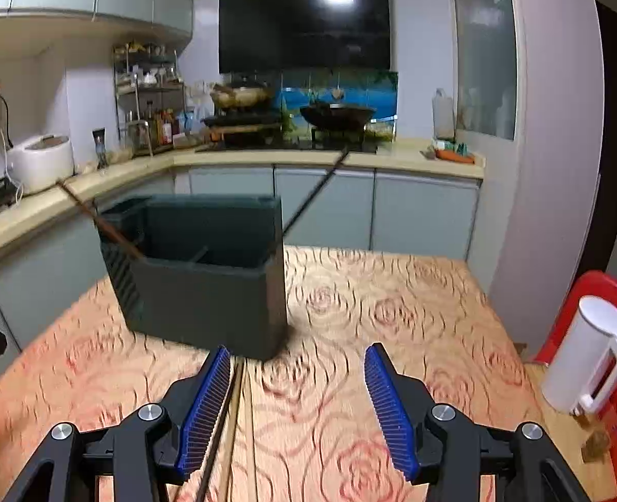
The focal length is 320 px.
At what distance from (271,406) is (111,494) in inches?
6.91

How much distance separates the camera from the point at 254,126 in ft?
3.934

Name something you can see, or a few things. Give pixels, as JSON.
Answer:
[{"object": "white jug", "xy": [592, 354]}]

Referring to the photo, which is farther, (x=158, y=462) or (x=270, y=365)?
(x=270, y=365)

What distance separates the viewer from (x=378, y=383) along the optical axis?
102 millimetres

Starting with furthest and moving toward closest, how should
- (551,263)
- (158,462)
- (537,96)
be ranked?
(551,263), (537,96), (158,462)

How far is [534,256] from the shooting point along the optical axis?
30.25 inches

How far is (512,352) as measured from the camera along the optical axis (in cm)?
32.2

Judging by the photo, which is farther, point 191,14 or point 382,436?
point 191,14

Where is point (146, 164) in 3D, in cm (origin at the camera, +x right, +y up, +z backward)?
(-60.7, 33.8, -105.2)

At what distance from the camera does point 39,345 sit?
315mm

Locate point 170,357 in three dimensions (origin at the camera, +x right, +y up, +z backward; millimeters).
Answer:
(-161, -121, -327)

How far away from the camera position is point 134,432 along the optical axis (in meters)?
0.060

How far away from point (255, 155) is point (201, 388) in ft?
3.677

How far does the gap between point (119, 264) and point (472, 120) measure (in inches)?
52.46

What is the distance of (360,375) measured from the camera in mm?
309

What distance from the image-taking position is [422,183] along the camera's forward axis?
1037mm

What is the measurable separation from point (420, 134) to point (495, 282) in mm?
936
